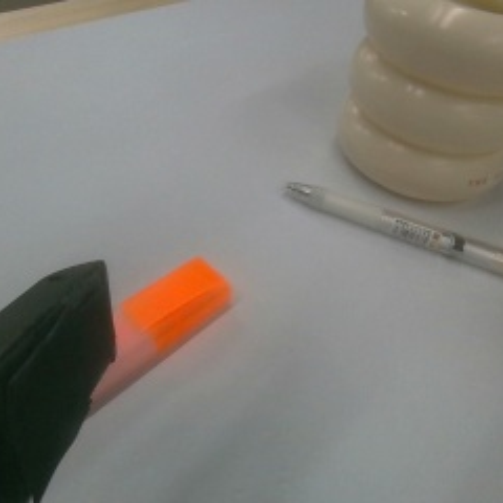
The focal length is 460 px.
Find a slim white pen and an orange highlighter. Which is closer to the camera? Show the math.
Slim white pen: pixel (474, 252), depth ~ 22.2 cm
Orange highlighter: pixel (162, 315), depth ~ 17.3 cm
Compare the depths: 17.3 < 22.2
Closer: orange highlighter
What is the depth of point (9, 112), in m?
0.271
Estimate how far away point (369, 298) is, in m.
0.206
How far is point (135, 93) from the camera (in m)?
0.298
